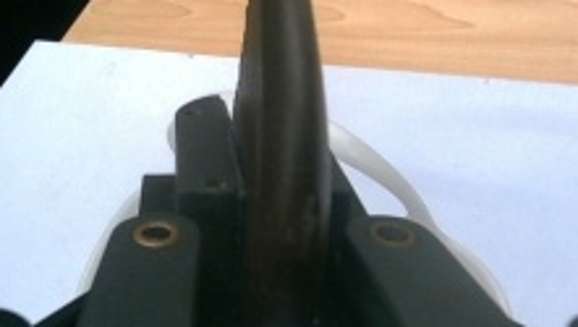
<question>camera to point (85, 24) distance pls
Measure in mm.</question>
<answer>Maybe 527 mm.</answer>
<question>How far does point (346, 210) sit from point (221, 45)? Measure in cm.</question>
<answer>36.3 cm or so.</answer>
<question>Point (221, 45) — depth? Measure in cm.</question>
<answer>About 43.0 cm from the camera.</answer>
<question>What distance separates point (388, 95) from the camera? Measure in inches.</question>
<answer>About 12.6 in.</answer>
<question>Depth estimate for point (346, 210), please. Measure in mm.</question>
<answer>Around 86 mm.</answer>
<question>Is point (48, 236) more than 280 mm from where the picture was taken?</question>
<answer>yes</answer>
